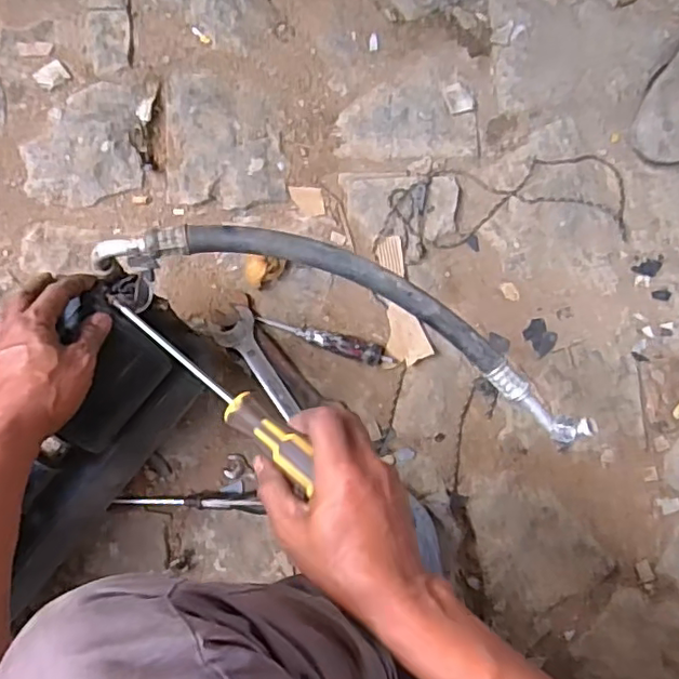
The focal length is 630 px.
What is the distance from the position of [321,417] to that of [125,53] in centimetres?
67.4

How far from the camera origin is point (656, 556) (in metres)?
0.79

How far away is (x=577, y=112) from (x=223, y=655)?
2.694 feet

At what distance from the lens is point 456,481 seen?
78.6 cm

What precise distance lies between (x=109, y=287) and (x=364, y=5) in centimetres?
57.7

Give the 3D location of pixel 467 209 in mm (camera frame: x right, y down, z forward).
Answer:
(167, -170, 845)

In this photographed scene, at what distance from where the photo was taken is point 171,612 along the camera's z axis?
0.889ft

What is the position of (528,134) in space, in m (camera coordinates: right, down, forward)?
(0.249, -0.270, 0.862)

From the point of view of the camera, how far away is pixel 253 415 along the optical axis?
0.44 m

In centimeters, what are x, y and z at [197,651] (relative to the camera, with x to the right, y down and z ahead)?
(-6.1, 13.4, 26.3)

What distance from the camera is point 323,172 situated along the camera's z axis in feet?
2.79

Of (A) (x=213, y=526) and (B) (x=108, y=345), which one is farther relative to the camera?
(A) (x=213, y=526)

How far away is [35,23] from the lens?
33.33 inches

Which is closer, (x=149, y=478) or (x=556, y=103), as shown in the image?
(x=149, y=478)

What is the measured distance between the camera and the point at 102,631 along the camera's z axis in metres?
0.25

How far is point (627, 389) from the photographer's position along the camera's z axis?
2.673 ft

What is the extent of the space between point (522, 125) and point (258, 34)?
1.228 feet

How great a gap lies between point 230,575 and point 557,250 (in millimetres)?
580

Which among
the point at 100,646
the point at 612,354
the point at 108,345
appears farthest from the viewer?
the point at 612,354

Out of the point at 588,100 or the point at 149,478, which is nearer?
the point at 149,478

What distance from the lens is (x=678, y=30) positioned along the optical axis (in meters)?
0.88

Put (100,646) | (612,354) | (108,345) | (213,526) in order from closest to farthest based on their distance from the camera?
(100,646)
(108,345)
(213,526)
(612,354)

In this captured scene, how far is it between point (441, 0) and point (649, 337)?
0.53 m
